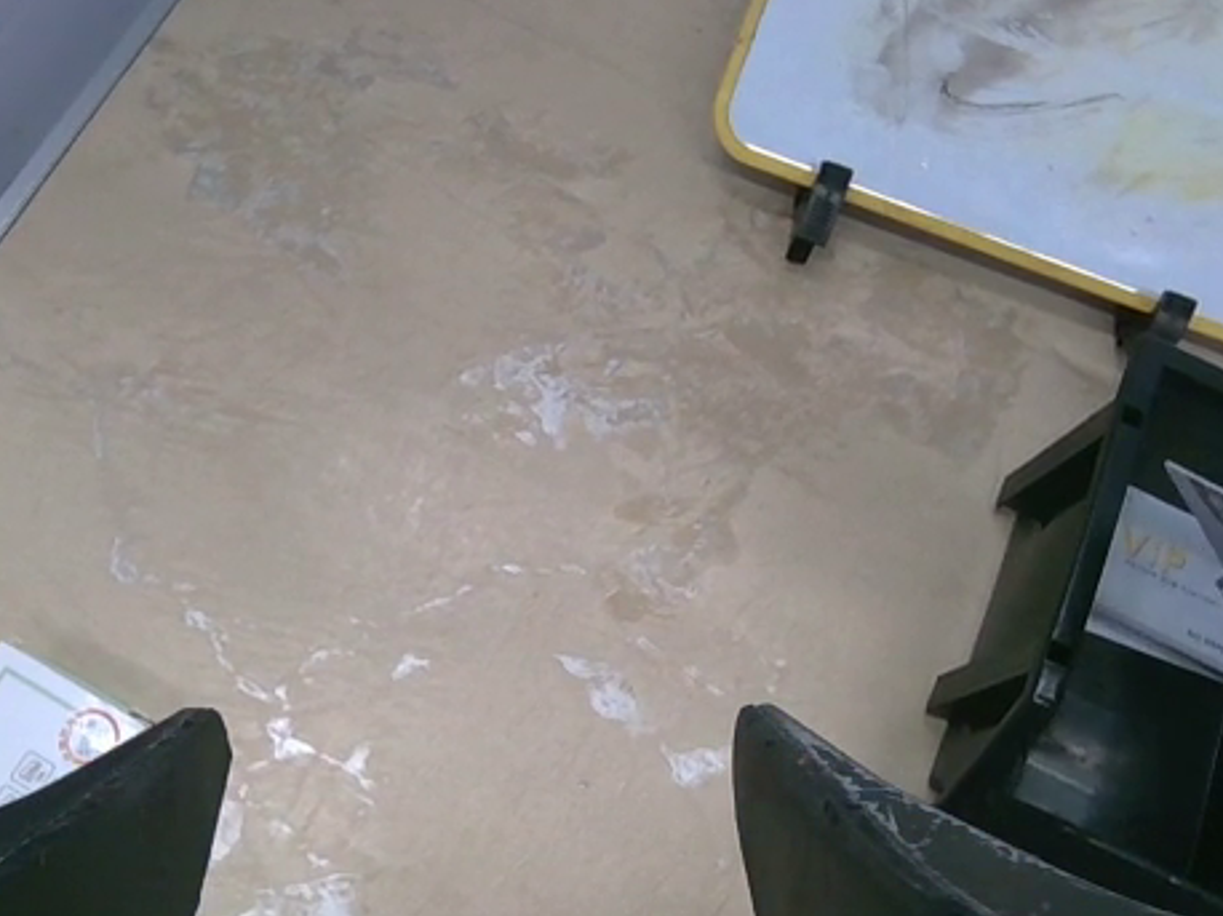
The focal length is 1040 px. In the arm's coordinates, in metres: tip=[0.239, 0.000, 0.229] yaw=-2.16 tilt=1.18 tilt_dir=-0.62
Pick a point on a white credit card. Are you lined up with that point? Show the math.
White credit card: at (25, 722)
Where the gripper would land, going straight down: (444, 848)
Error right in the image: about -0.129 m
Error up in the image: about 0.033 m
Image right, in the arm's axes = (cos(yaw), sin(yaw)) = (cos(-2.16), sin(-2.16)) = (-0.556, -0.831)
Image up, in the arm's axes = (-sin(yaw), cos(yaw)) = (0.831, -0.556)
Move = error right * image right + error up * image up = -0.129 * (-0.556, -0.831) + 0.033 * (0.831, -0.556) = (0.099, 0.089) m
New position = tip + move = (0.239, 0.000) + (0.099, 0.089) = (0.338, 0.089) m
Distance to move = sqrt(0.099^2 + 0.089^2) = 0.133 m
Lined up (within 0.02 m)? 0.133 >= 0.02, so no
